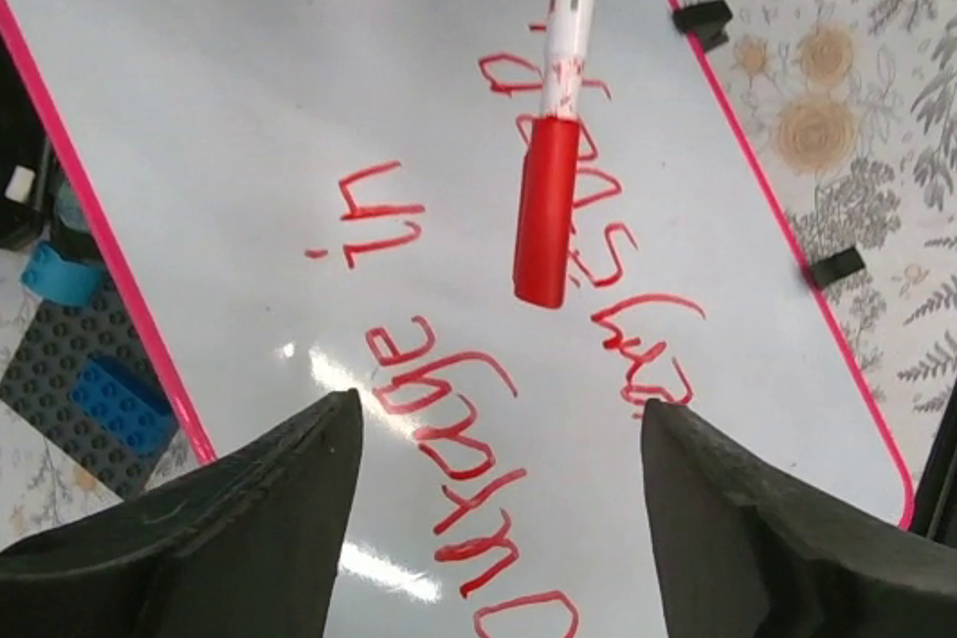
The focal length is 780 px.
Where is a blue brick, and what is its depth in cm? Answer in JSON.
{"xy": [116, 397], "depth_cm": 49.1}
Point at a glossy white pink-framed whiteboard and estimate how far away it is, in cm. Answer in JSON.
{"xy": [274, 44], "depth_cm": 29.8}
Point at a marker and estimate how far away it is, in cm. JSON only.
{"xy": [541, 256], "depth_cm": 16.7}
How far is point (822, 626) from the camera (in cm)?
6.6
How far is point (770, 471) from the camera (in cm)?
10.6
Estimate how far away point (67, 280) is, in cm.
49.1
